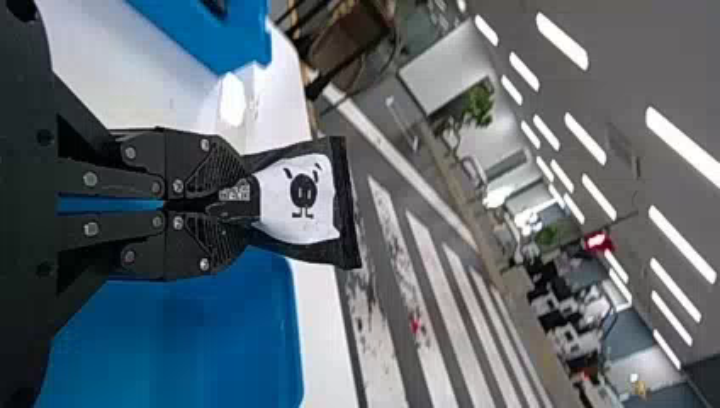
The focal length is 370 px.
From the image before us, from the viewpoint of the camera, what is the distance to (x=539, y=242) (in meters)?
6.60

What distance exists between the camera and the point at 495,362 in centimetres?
377.0

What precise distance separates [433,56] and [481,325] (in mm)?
5095

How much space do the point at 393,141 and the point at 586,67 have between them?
8.436ft

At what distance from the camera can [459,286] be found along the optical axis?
4.21m

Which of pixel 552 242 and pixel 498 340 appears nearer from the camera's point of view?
pixel 498 340

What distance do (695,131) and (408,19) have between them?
5.20 meters

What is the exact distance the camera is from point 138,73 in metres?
0.39

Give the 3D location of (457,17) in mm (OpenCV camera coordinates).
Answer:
(1727, -3447, 6840)

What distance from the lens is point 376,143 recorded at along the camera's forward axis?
4.46 meters

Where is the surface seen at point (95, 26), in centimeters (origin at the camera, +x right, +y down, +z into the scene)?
(-27.2, -17.8, 36.9)

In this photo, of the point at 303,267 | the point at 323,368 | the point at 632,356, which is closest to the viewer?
the point at 323,368

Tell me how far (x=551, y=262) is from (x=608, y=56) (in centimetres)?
373.5

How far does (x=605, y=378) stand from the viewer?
19.105ft

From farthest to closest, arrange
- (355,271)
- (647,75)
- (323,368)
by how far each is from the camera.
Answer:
1. (647,75)
2. (355,271)
3. (323,368)

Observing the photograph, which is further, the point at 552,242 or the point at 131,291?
the point at 552,242

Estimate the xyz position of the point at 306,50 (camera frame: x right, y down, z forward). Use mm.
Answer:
(-337, -877, 2114)

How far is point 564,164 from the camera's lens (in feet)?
20.43

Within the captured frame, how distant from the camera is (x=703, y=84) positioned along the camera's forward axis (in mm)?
2988

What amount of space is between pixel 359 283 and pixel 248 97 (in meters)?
1.82

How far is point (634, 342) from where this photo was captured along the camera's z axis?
5795 millimetres

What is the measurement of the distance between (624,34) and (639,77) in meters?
0.46

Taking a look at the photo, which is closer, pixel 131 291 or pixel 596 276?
pixel 131 291
